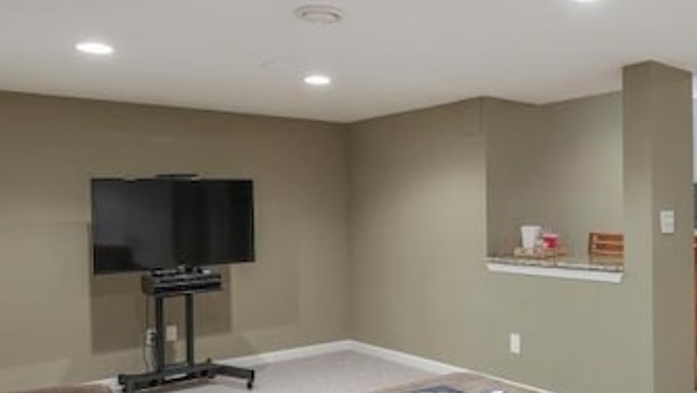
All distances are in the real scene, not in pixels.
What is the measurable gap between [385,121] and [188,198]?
181cm

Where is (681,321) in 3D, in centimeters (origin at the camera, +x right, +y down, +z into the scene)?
(203, 76, 368)

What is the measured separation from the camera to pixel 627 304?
3665mm

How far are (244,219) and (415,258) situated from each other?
55.6 inches

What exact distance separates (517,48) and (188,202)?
110 inches

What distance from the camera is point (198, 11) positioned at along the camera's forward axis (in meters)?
2.89

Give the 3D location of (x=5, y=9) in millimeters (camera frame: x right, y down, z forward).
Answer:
(-1369, -763, 2954)

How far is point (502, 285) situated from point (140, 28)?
2.86 metres

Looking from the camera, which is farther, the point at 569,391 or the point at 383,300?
the point at 383,300

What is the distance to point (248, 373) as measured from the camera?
508 cm

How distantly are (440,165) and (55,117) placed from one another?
2.83m

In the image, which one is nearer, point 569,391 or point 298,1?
point 298,1

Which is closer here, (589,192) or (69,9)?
(69,9)

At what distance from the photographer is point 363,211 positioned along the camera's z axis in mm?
6138

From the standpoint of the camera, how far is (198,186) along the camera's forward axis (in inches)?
202

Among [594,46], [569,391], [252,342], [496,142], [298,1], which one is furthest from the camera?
[252,342]

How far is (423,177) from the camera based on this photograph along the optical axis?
5.41 m

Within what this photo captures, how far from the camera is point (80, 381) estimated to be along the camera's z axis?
508cm

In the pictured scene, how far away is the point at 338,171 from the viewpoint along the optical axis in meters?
6.28

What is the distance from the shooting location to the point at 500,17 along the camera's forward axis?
2.81 meters

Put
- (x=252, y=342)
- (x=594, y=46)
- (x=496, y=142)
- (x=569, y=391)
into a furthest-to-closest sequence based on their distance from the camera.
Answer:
(x=252, y=342) > (x=496, y=142) > (x=569, y=391) > (x=594, y=46)

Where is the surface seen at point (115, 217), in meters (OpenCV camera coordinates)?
(-1.56, 0.15, 4.84)

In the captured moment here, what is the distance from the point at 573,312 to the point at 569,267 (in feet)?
0.98
